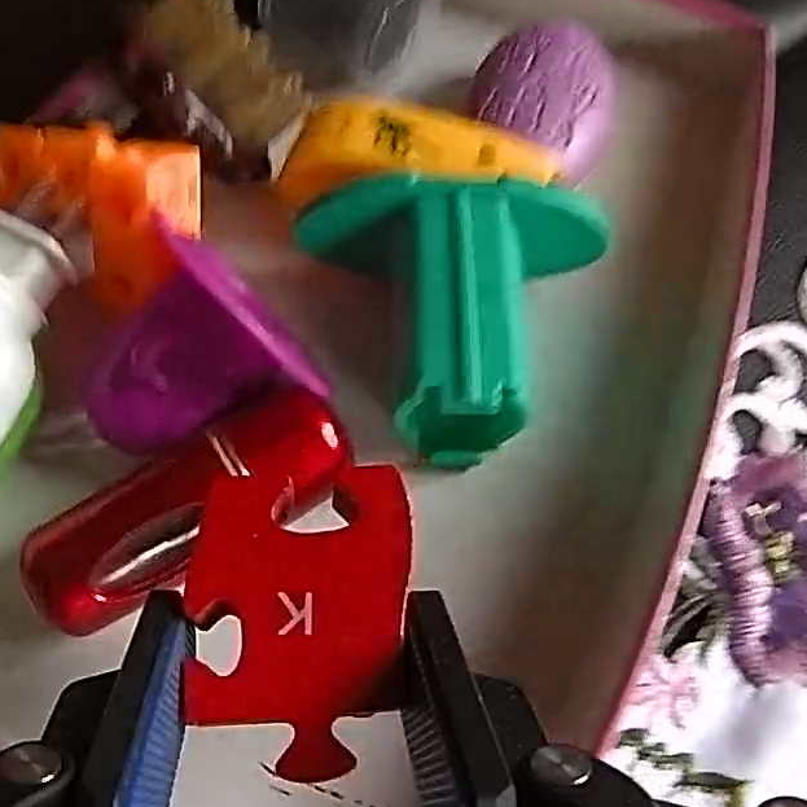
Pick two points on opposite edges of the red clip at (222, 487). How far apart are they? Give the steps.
Real span ≈ 7.1 cm
Endpoints: (33, 599), (337, 421)
Apparent span = sqrt((337 - 33)^2 + (599 - 421)^2) = 352 px
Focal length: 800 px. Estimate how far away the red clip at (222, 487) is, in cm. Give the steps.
Distance from the camera = focal length * real span / apparent span = 800 * 7.1 / 352 = 16.1 cm
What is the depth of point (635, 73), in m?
0.249
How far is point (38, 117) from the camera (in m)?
0.211
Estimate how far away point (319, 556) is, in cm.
11.3
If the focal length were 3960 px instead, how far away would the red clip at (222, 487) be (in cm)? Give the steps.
Distance from the camera = focal length * real span / apparent span = 3960 * 7.1 / 352 = 79.9 cm
